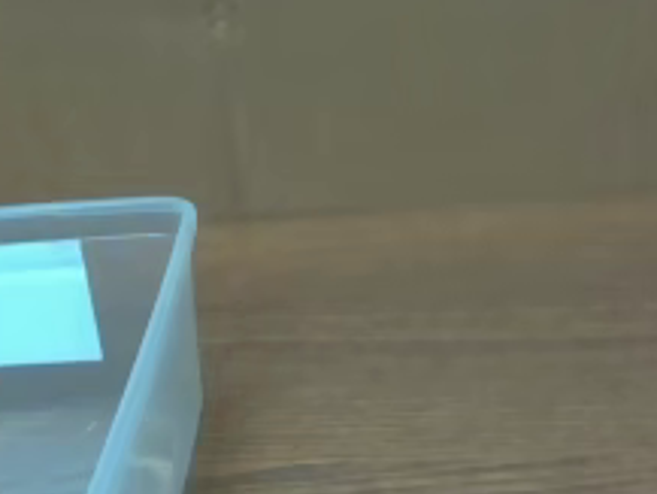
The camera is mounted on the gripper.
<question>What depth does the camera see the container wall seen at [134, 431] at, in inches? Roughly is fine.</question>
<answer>It's about 11 in away.</answer>
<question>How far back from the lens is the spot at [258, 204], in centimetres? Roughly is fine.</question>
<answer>Roughly 64 cm from the viewpoint.</answer>
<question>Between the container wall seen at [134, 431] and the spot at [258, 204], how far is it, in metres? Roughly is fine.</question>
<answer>Around 0.37 m, point to point.</answer>
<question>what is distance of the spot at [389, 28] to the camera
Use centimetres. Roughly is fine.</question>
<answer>Around 59 cm.</answer>
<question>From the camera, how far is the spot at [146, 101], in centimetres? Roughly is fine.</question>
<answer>I'd estimate 61 cm.</answer>
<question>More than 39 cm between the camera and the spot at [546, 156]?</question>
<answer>yep</answer>
